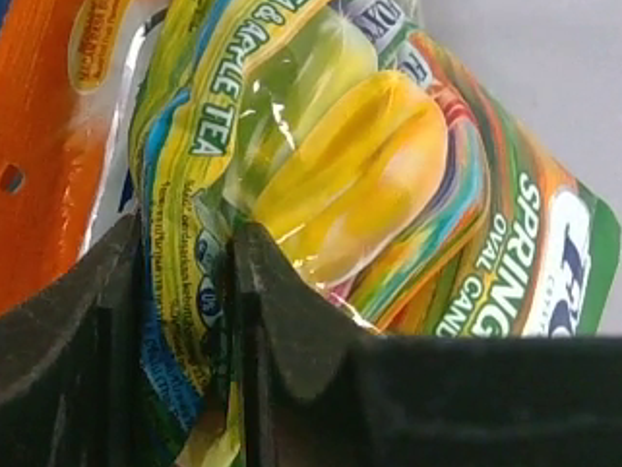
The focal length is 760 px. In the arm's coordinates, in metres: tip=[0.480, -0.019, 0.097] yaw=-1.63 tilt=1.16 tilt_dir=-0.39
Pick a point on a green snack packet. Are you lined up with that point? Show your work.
Green snack packet: pixel (363, 152)
Where the gripper would land if lowered straight down: (18, 241)
Gap right in the picture ≈ 0.022 m
Gap up in the picture ≈ 0.015 m
Picture right, in the arm's axes = (cos(yaw), sin(yaw)) = (cos(-1.63), sin(-1.63)) = (-0.059, -0.998)
Picture up, in the arm's axes = (-sin(yaw), cos(yaw)) = (0.998, -0.059)
Move = gap right × picture right + gap up × picture up = 0.022 × (-0.059, -0.998) + 0.015 × (0.998, -0.059) = (0.014, -0.023) m
Target = tip + move = (0.480, -0.019) + (0.014, -0.023) = (0.494, -0.042) m
Length of the move = √(0.014² + (-0.023)²) = 0.027 m
Lined up (within 0.02 m)? 0.027 ≥ 0.02, so no
